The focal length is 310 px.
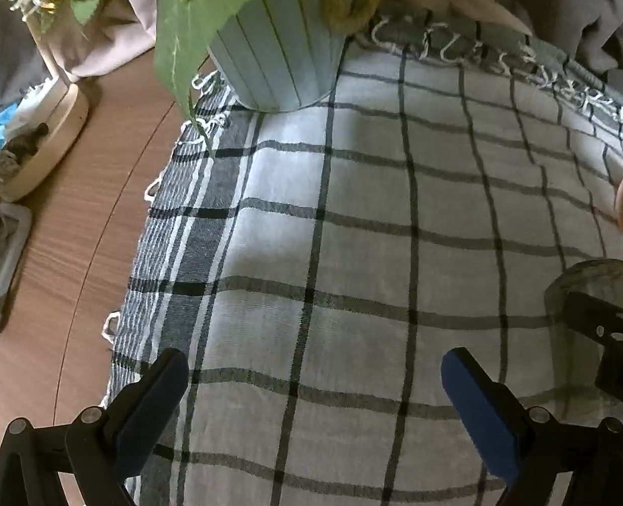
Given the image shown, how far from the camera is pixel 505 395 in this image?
0.070 meters

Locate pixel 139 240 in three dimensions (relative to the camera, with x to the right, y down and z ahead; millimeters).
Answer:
(-124, -10, 198)

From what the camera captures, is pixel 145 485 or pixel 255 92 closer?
pixel 145 485

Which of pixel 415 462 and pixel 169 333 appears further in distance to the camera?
pixel 169 333

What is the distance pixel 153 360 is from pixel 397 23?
14.23 inches

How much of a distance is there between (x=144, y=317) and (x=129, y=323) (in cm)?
1.4

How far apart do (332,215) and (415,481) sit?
0.551 feet

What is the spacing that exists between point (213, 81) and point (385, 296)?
256 millimetres

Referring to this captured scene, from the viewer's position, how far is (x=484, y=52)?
9.49 inches

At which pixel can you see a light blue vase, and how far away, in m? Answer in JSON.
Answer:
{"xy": [278, 52], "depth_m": 0.172}

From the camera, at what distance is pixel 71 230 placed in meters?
0.215

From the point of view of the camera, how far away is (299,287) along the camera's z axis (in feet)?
0.576

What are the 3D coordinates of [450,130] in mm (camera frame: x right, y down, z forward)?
(112, -100, 219)

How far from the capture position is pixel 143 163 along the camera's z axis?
0.232 metres

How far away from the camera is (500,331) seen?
157 millimetres

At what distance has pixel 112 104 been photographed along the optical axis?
0.922 feet

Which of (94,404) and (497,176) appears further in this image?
(497,176)

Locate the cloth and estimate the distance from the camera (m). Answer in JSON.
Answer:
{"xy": [369, 248], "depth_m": 0.183}

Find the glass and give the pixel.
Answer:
[590,288]

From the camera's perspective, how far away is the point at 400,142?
215mm
